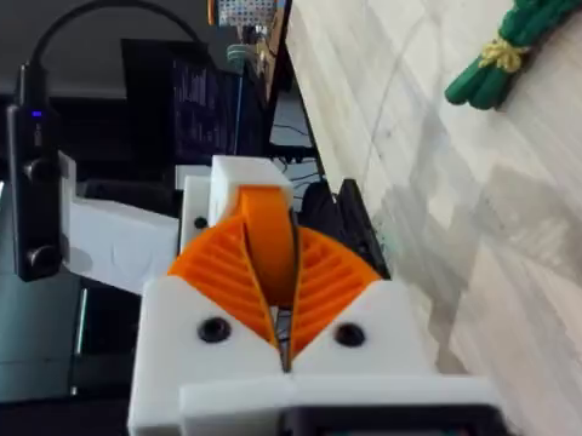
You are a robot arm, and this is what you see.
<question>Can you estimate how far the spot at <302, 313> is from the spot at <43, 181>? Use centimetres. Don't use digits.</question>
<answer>Twenty-four centimetres.</answer>
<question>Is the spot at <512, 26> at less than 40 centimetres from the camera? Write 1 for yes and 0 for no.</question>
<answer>1</answer>
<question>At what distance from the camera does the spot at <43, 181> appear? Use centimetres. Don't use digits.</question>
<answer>Twenty-nine centimetres.</answer>
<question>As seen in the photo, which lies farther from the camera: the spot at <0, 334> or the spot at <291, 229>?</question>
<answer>The spot at <0, 334>.</answer>
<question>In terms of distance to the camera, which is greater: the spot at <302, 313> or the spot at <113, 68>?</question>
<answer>The spot at <113, 68>.</answer>
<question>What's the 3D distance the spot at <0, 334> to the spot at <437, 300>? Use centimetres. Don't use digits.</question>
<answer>Four hundred thirty-four centimetres.</answer>
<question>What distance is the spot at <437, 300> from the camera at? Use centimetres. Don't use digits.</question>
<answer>Thirty-four centimetres.</answer>
